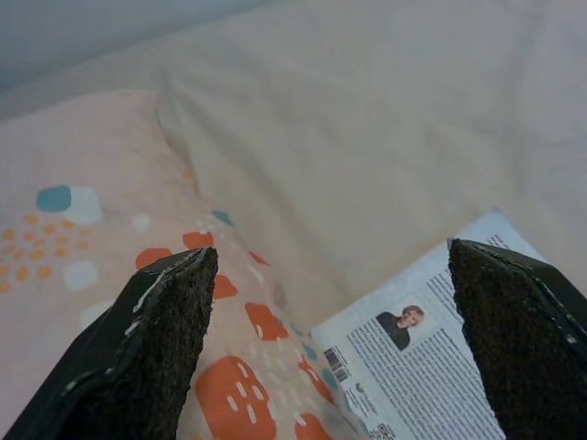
Query: how far away is the point at x=21, y=166 from the camera in this shot
Use mm.
Result: 279 mm
Query: how far away is the point at x=228, y=357 from the camera in this shot
Use mm.
Result: 194 mm
Query: how far away is the point at x=244, y=175 from the camera in this shot
Use mm.
Result: 447 mm
Query: how far away is the point at x=321, y=423 from the camera in this shot
Use mm.
Result: 187 mm
Query: how far away is the point at x=147, y=317 from the camera in this shot
Use mm.
Result: 67 mm
Query: how far away is the point at x=507, y=353 from the camera in this shot
Use mm.
Result: 78 mm
